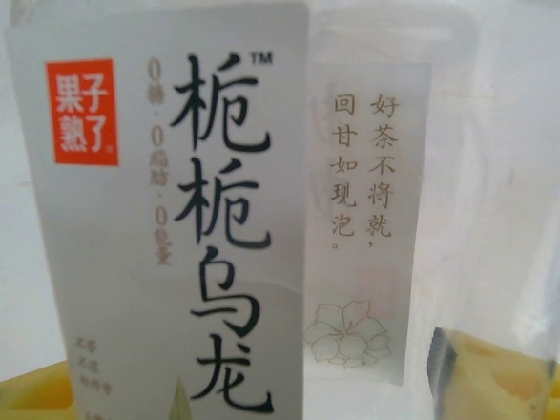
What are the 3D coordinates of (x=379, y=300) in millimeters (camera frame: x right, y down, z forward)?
(51, 46, 191)

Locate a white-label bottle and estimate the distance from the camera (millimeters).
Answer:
(165,221), 52 millimeters

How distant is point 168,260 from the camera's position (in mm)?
52

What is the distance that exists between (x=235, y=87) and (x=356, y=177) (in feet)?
0.491

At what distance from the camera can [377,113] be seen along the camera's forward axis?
19.5 cm

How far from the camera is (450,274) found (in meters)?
0.210

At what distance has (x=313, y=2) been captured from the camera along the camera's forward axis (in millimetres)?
198

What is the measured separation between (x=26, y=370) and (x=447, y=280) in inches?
8.77

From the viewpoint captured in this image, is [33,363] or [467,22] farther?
[467,22]

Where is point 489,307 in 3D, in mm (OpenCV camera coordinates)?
(120, 56, 209)

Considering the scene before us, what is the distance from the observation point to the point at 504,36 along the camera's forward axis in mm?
209

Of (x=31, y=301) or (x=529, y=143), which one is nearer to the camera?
(x=31, y=301)

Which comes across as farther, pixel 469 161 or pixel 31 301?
pixel 469 161

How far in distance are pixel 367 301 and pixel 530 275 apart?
0.102 metres

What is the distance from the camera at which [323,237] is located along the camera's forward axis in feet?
0.625

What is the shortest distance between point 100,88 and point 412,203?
0.552 feet

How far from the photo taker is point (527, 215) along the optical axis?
21.2 centimetres

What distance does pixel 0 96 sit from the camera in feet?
0.612
